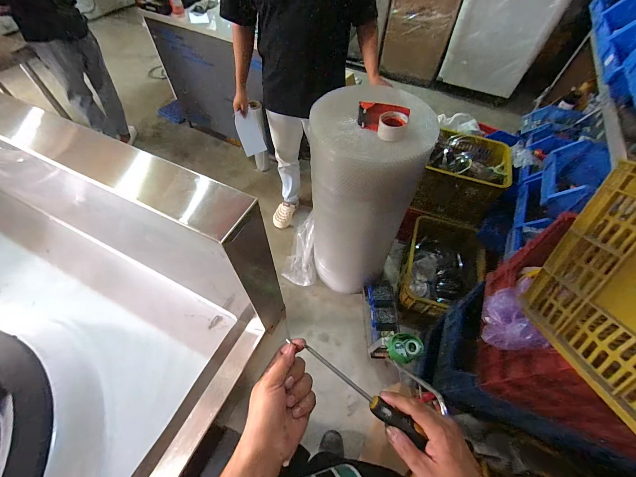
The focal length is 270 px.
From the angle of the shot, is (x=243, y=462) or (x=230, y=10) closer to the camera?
(x=243, y=462)

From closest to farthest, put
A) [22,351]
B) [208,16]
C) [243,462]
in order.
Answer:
1. [243,462]
2. [22,351]
3. [208,16]

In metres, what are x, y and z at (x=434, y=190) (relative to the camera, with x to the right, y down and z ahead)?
(0.640, -0.263, 1.489)

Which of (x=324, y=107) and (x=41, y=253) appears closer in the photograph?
(x=41, y=253)

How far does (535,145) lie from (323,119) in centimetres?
127.6

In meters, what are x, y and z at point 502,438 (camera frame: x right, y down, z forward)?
(0.610, 0.659, 0.894)

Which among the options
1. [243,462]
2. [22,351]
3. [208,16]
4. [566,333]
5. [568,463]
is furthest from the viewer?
[208,16]

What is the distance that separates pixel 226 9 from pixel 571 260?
4.321ft

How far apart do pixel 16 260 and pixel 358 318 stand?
1.36 metres

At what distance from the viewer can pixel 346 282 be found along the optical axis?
60.10 inches

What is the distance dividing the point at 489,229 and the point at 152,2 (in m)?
2.47

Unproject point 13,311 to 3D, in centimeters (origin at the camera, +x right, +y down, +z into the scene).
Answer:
(-50.1, 12.0, 44.6)

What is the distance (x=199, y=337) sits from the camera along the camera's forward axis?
438mm

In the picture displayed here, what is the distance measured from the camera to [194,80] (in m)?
2.08

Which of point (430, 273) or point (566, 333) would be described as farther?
point (430, 273)

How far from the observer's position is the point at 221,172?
2.26 metres

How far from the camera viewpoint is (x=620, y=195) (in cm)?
43.0

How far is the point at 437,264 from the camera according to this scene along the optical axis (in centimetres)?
156.6

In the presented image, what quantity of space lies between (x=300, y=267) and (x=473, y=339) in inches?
39.11

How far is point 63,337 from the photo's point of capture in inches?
16.36

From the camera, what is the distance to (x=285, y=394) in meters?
0.36

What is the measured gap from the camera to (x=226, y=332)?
44.1cm

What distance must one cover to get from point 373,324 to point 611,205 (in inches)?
44.03
